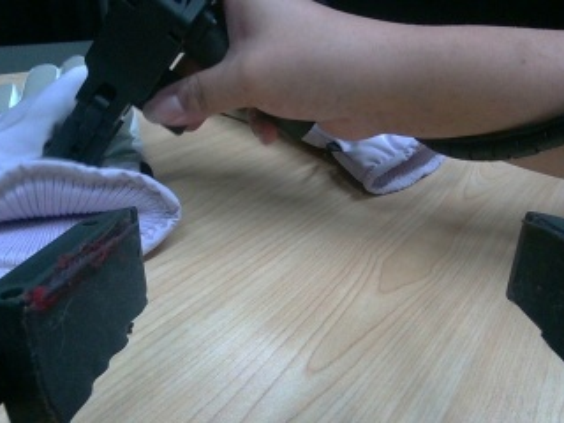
camera-to-pixel (460, 376) distance: 149 mm
camera-to-pixel (99, 390) distance: 135 mm
pixel (295, 249) vs pixel (557, 304) nearer: pixel (557, 304)
depth to pixel (53, 185): 183 mm
camera proximity pixel (214, 372) vs pixel (413, 207): pixel (214, 372)
true distance pixel (99, 390) to pixel (53, 185): 100 mm
